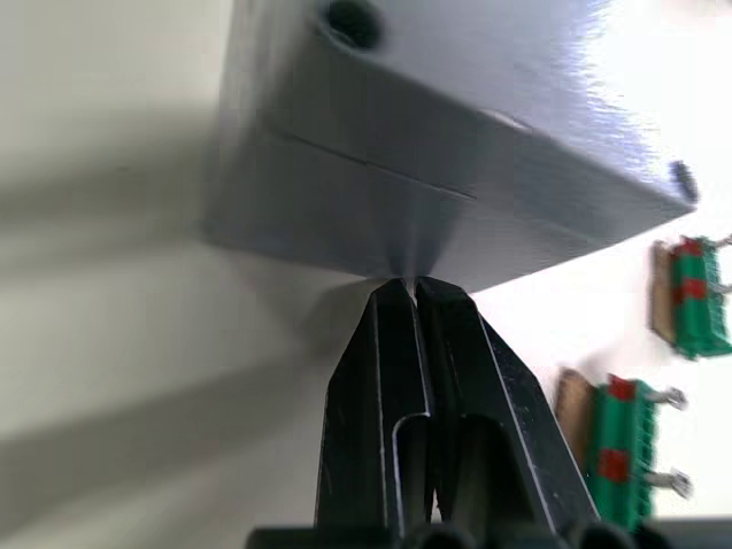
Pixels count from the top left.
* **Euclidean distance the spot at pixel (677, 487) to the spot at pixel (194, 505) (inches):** 4
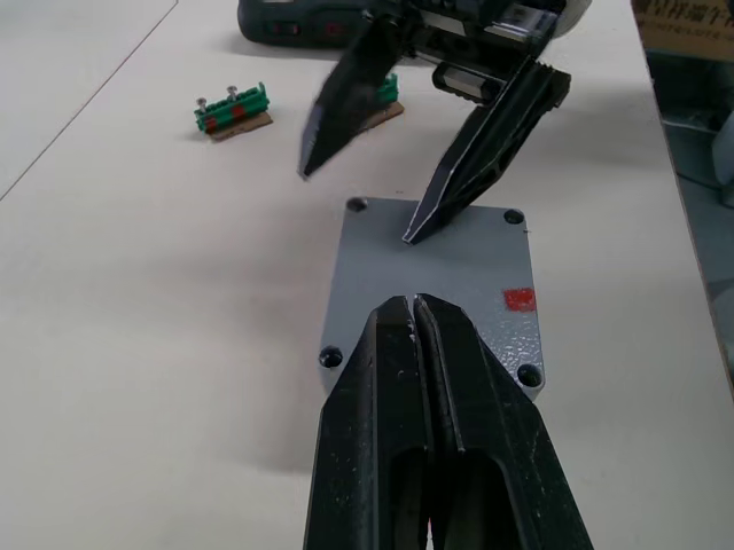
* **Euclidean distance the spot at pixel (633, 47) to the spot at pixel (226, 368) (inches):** 15
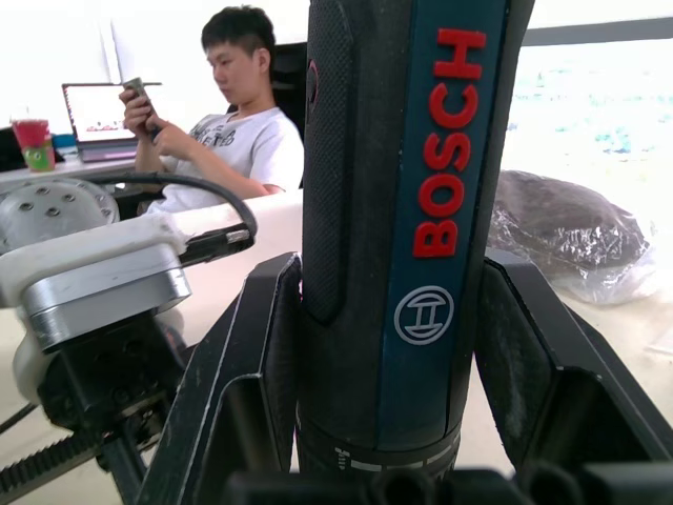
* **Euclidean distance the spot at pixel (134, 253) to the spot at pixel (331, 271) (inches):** 3
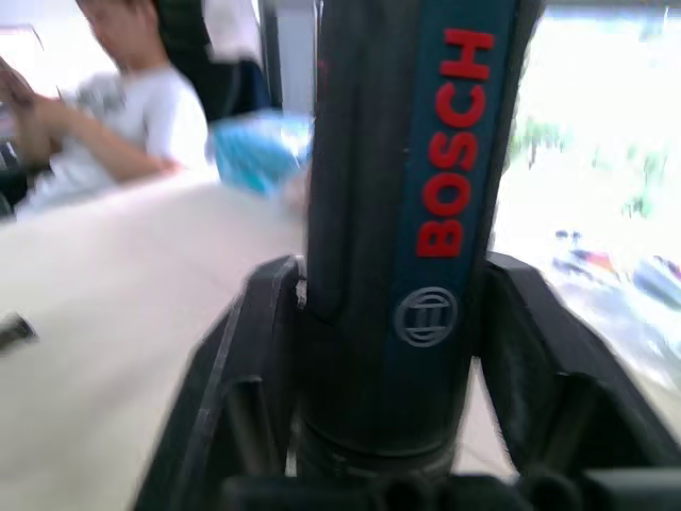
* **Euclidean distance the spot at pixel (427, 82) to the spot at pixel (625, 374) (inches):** 2
